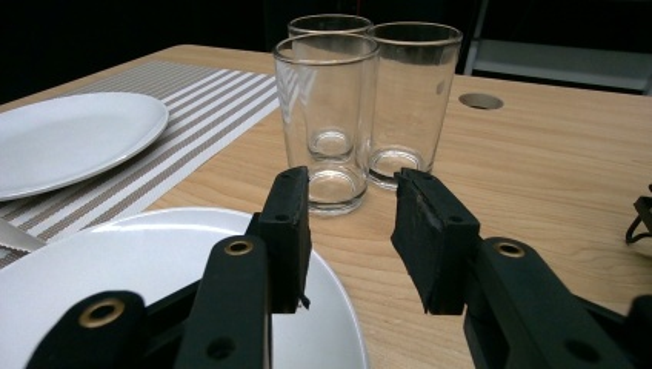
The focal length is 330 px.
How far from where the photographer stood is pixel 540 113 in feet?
1.195

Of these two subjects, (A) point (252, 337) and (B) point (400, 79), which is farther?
(B) point (400, 79)

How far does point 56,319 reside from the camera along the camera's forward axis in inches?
6.69

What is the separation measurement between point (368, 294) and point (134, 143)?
0.255 meters

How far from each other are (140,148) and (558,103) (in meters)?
0.445

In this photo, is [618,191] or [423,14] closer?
[618,191]

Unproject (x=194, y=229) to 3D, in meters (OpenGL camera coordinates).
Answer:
(-0.080, -0.027, -0.205)

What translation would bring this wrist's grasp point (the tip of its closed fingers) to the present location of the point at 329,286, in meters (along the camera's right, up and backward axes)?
(-0.006, -0.041, -0.051)

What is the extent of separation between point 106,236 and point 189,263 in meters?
0.053

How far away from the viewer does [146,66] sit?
0.531 metres

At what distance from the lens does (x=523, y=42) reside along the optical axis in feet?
5.194

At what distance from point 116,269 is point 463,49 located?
1.959 m

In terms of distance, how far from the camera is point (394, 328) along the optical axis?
0.169 meters

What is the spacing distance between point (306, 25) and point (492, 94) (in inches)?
10.53

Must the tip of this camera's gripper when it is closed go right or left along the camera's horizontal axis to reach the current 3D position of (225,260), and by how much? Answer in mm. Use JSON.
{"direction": "left", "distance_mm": 29}

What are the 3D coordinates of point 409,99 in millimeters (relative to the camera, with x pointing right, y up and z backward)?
(55, 55, -214)

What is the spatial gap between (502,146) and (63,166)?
396mm

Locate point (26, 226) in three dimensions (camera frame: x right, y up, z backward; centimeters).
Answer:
(-21.3, -3.0, -23.7)

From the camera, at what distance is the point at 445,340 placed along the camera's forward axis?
0.163 meters

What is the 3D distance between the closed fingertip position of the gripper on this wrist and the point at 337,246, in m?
0.107

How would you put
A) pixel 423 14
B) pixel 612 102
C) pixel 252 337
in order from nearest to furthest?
pixel 252 337
pixel 612 102
pixel 423 14

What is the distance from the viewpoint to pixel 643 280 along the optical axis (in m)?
0.188

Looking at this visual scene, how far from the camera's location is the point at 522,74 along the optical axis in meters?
1.581

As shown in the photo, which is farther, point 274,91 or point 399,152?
point 274,91

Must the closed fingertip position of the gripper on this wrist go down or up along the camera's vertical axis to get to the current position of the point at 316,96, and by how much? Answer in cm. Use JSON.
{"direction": "up", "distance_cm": 5.7}

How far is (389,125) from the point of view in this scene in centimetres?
22.8

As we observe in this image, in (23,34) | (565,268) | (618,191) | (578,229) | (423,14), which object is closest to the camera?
(565,268)
